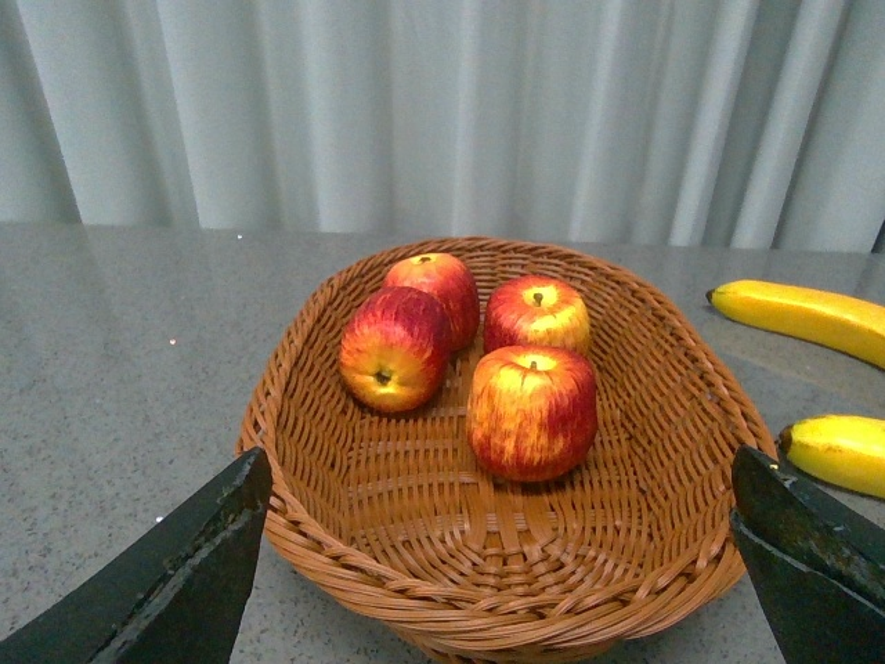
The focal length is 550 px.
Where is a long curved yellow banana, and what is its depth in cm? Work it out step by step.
Pixel: (846, 324)
Opposite edges: (793, 336), (809, 287)
Span in the image = √((809 − 793)² + (336 − 287)²) = 52 px
Actual span ≈ 4.2 cm
Depth = focal length × actual span ÷ span in the image = 550 × 4.2 ÷ 52 = 44.4 cm
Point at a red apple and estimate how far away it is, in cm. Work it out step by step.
Pixel: (440, 275)
Opposite edges: (406, 259), (477, 323)
Span in the image = √((477 − 406)² + (323 − 259)²) = 96 px
Actual span ≈ 6.6 cm
Depth = focal length × actual span ÷ span in the image = 550 × 6.6 ÷ 96 = 37.8 cm
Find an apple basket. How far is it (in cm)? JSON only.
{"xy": [484, 567], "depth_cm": 24.5}
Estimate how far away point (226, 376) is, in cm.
39.3
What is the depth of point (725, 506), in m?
0.22
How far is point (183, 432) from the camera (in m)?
0.34
